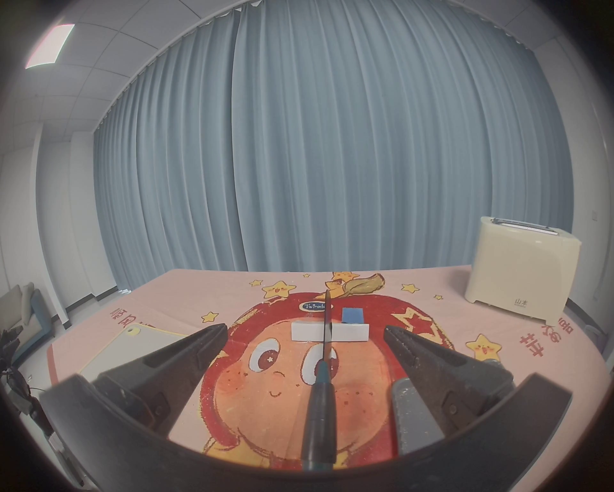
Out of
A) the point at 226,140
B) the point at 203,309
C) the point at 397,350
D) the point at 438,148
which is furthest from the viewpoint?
the point at 226,140

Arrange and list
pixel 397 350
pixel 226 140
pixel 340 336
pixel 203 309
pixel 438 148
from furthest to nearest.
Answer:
pixel 226 140 > pixel 438 148 > pixel 203 309 > pixel 340 336 > pixel 397 350

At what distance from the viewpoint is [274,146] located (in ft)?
2.81

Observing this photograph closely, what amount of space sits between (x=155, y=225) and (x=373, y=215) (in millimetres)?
1800

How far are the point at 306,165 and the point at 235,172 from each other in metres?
0.42

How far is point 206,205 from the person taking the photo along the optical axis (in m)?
1.01

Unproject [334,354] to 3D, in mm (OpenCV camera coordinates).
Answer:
(39, 151, 204)

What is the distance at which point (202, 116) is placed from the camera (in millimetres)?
840

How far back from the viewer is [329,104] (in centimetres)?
72.6

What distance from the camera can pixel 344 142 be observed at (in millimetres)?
776

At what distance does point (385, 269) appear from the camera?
93.4 centimetres

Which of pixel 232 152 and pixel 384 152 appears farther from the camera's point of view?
pixel 232 152

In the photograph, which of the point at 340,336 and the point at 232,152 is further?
the point at 232,152

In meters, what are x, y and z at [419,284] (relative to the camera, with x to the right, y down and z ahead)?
(0.265, 0.092, 0.338)

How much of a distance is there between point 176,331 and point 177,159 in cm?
133.0

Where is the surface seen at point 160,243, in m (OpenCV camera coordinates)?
(-1.380, -0.020, 1.253)

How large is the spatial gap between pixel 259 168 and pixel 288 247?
51.2cm

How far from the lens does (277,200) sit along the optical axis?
0.94 m

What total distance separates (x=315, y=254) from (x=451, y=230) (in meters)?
0.85

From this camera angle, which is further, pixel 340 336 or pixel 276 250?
pixel 276 250

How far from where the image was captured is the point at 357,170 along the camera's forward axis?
0.81m

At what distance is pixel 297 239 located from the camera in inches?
40.02

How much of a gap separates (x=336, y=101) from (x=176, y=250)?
1.61 meters
